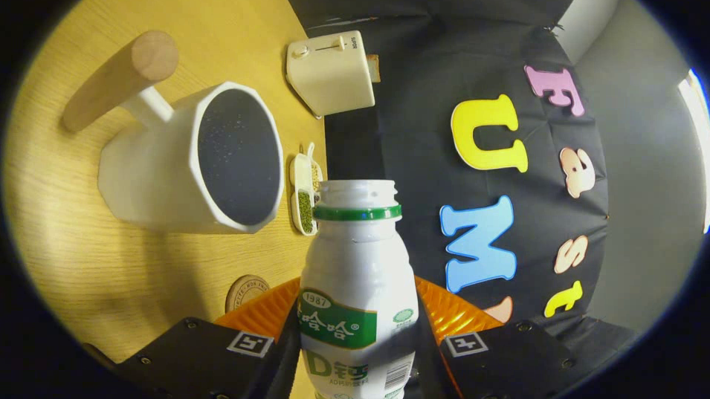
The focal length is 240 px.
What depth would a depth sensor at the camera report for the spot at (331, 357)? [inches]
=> ~3.5 inches
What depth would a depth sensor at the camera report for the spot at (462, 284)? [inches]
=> ~27.1 inches
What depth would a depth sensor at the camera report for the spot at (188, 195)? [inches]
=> ~3.0 inches
